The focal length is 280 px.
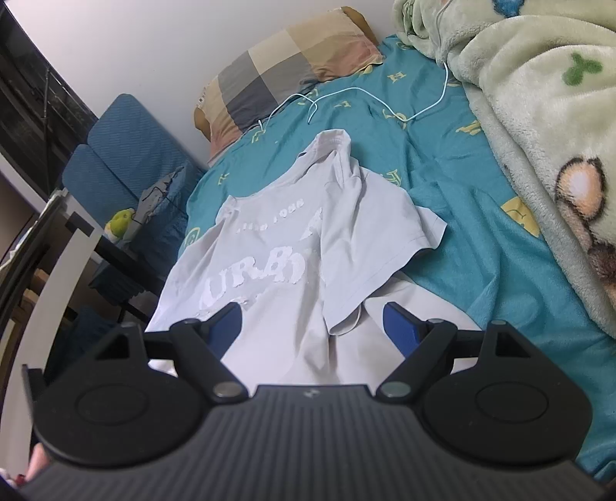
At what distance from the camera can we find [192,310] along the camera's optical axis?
1.413 feet

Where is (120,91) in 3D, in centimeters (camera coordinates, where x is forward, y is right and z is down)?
(106.4, -97.0, -73.4)

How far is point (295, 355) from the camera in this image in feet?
0.823

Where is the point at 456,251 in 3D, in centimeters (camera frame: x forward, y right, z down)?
(27.2, 14.9, 1.5)

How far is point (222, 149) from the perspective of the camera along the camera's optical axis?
97.0cm

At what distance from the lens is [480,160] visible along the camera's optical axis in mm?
334

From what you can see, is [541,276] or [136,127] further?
[136,127]

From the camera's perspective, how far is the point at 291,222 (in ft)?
1.455

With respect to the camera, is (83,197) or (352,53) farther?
(83,197)

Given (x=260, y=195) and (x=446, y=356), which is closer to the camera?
(x=446, y=356)

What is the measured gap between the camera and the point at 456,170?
0.357 metres

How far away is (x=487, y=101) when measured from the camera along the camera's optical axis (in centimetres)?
25.4

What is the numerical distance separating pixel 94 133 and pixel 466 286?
1.650 m

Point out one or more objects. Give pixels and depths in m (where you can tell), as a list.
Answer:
- checked pillow (285, 69): 0.905 m
- thin white cable (366, 93)
- green fleece blanket (539, 116): 0.160 m

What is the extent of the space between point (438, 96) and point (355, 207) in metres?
0.327

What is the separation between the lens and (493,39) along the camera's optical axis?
213 mm

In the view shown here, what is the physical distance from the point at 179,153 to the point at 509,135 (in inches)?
55.54

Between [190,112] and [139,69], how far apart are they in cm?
36.4
